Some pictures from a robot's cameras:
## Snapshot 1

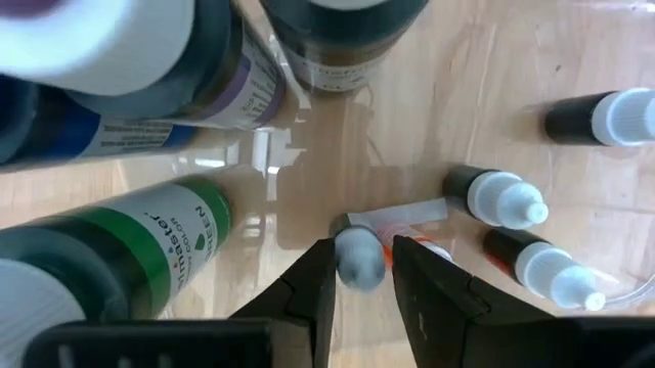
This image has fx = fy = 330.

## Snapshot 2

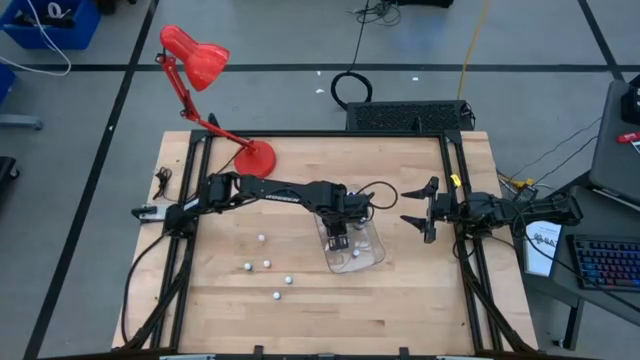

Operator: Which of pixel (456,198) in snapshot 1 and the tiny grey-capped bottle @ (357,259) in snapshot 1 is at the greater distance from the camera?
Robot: Pixel (456,198) in snapshot 1
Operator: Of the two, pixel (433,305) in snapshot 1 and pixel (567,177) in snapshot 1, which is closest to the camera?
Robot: Pixel (433,305) in snapshot 1
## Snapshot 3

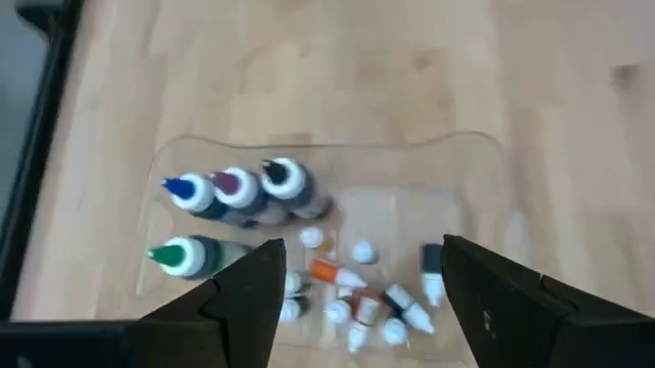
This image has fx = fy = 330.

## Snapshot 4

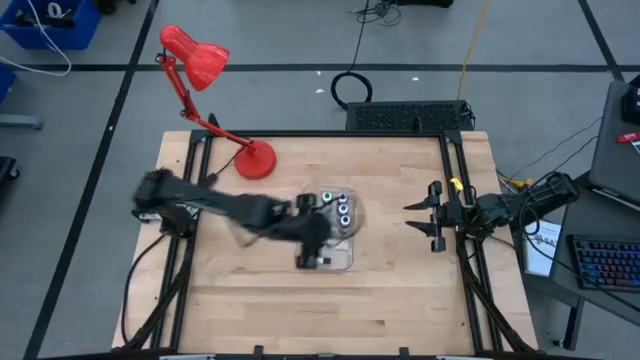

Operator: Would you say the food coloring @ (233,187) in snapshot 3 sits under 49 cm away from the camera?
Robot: Yep
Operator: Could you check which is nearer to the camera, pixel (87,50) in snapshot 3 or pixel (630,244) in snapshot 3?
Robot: Pixel (630,244) in snapshot 3
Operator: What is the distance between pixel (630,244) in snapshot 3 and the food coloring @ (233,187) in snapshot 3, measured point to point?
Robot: 30.4 cm
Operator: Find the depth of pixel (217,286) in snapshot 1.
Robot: 14.5 cm
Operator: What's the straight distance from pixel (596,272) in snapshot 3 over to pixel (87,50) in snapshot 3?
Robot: 61.5 cm
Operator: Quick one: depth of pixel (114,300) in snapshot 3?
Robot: 34.4 cm
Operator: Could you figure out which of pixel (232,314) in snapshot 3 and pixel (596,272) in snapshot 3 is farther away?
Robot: Pixel (596,272) in snapshot 3
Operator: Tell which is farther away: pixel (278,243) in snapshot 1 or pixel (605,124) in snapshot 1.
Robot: Pixel (278,243) in snapshot 1
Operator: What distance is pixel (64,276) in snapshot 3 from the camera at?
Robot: 36.4 cm
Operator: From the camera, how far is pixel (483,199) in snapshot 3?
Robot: 28.4 cm
